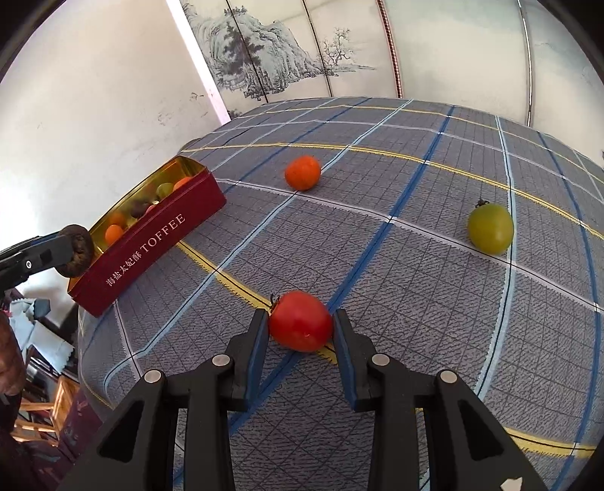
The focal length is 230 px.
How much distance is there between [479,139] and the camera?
9.16 inches

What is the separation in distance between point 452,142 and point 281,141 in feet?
0.884

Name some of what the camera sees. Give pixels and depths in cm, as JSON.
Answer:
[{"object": "red tomato", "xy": [301, 321], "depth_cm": 10.7}, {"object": "checked tablecloth", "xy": [415, 302], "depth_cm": 12.4}]

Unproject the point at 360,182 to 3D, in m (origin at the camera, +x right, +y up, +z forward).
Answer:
(0.059, 0.074, 0.219)

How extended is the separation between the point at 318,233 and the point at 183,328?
13.0 centimetres

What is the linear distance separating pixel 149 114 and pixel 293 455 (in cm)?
191.5

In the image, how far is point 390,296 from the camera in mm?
132

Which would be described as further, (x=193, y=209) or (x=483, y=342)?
(x=193, y=209)

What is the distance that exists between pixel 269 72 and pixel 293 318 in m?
1.509

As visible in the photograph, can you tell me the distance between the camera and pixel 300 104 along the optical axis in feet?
1.806

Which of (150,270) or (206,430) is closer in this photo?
(206,430)

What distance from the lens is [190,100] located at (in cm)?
136.4

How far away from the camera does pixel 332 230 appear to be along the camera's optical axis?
18.2 centimetres

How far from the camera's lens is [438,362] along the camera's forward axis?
0.321 feet

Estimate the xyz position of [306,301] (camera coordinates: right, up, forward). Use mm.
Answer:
(3, -22, 114)

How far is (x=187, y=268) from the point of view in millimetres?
202

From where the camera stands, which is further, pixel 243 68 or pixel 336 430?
pixel 243 68

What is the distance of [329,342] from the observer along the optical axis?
124 mm
